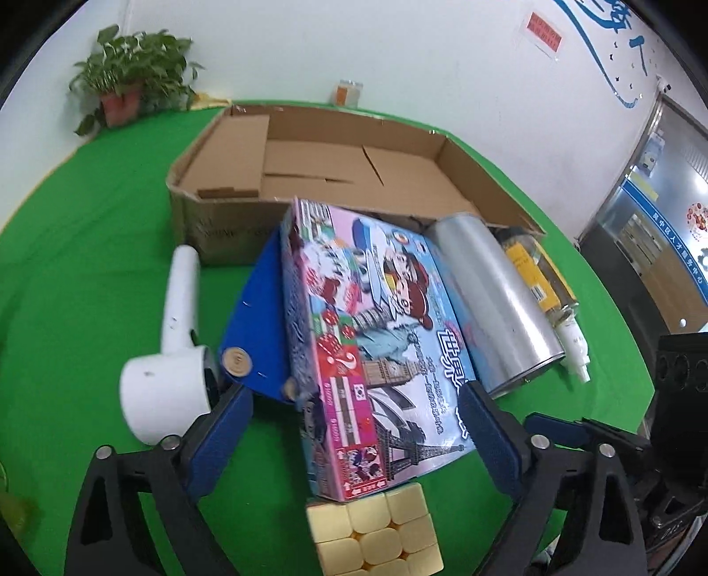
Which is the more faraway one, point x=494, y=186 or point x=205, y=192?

Point x=494, y=186

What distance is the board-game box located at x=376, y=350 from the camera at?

Approximately 0.158 meters

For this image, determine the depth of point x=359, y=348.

Approximately 0.153 meters

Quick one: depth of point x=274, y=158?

Approximately 0.388 meters

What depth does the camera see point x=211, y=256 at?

Approximately 0.216 meters

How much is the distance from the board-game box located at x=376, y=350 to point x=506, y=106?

Approximately 1.412 meters

